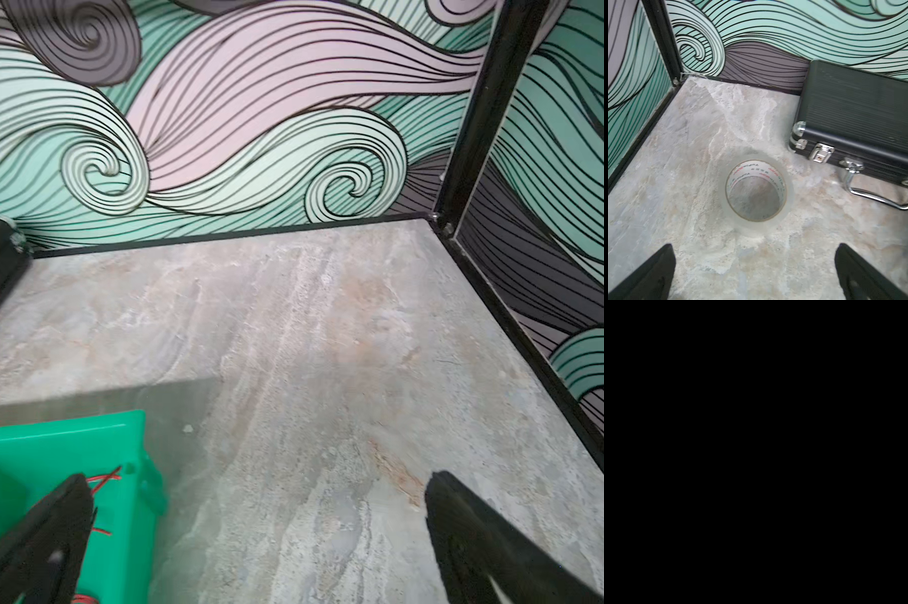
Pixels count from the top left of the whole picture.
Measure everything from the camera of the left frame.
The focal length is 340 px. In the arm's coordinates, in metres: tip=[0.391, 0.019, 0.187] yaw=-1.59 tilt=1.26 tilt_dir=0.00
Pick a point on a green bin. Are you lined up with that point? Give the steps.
Green bin: pixel (53, 444)
Going straight down, the gripper lands at: (268, 590)
Error right in the image ≈ -0.134 m
Error up in the image ≈ 0.062 m
Image right, in the arm's axes = (cos(yaw), sin(yaw)) = (cos(-1.59), sin(-1.59)) = (-0.019, -1.000)
Image up, in the arm's axes = (-sin(yaw), cos(yaw)) = (1.000, -0.019)
Move = error right * image right + error up * image up = -0.134 * (-0.019, -1.000) + 0.062 * (1.000, -0.019) = (0.065, 0.133) m
New position = tip + move = (0.391, 0.019) + (0.065, 0.133) = (0.456, 0.152) m
Length of the move = sqrt(0.065^2 + 0.133^2) = 0.148 m
Lined up (within 0.02 m)? 0.148 >= 0.02, so no
